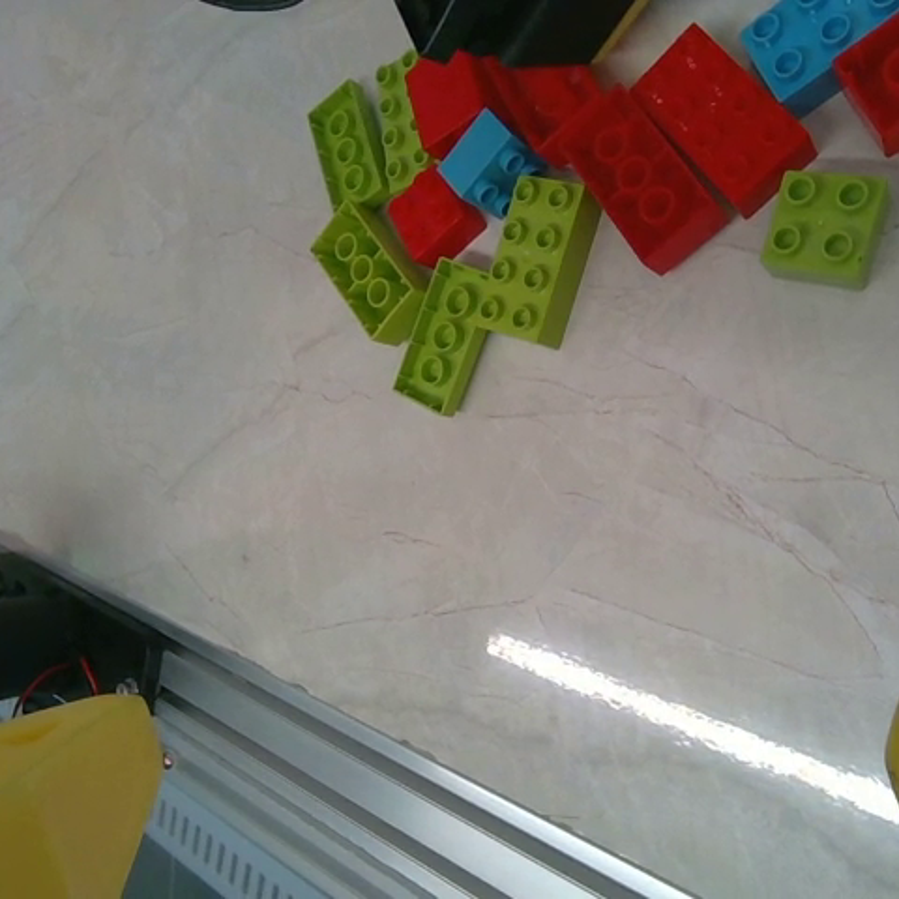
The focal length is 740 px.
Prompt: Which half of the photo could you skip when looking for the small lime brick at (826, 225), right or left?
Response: left

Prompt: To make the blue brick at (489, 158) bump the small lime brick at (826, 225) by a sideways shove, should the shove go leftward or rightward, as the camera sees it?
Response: rightward

